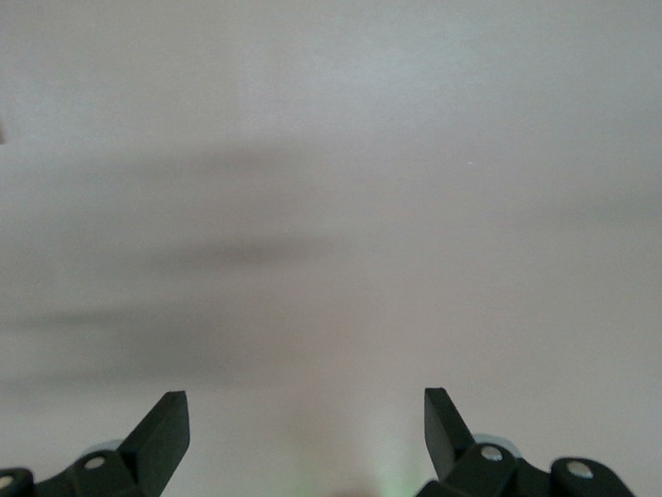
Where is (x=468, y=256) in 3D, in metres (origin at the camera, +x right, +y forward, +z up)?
(0.176, 0.523, -0.008)

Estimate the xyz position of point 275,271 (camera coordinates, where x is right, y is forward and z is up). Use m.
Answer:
(-0.074, 0.515, -0.028)

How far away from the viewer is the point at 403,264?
52.1 cm

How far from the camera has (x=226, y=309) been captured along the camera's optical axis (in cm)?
52.9

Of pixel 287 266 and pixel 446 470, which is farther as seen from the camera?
pixel 287 266

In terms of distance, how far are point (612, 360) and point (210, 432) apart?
608mm

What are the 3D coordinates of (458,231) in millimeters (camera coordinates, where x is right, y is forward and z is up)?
(160, 511, 24)

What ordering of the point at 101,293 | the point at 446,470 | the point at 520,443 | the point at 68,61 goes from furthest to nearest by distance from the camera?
the point at 520,443 → the point at 101,293 → the point at 68,61 → the point at 446,470

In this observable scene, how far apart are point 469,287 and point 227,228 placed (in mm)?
325

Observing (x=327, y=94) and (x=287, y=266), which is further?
(x=287, y=266)

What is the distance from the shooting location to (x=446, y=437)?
4.63 inches

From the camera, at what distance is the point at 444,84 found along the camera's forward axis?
0.453 metres

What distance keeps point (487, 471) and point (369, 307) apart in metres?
0.443

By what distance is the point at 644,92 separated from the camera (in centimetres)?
46.6

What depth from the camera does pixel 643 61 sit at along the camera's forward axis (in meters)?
0.455

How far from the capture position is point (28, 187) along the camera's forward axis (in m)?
0.465

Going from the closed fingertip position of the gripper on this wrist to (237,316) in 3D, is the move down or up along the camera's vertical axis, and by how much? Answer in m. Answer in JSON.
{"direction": "down", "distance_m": 0.028}

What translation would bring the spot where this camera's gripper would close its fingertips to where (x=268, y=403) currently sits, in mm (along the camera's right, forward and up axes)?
(-84, 417, -163)

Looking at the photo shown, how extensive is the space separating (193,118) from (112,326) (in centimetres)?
29.5

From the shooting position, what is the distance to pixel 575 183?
49.8 cm

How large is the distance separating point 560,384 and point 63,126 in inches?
29.33

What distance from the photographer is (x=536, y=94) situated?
1.513 feet

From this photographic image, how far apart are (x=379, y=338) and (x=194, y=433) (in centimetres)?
31.0

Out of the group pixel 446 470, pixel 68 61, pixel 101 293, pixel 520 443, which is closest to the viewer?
pixel 446 470

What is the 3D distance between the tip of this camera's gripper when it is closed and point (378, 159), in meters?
0.360

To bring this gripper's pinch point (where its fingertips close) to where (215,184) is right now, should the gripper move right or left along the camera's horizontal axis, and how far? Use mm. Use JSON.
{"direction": "left", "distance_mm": 130}

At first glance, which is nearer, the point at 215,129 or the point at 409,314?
the point at 215,129
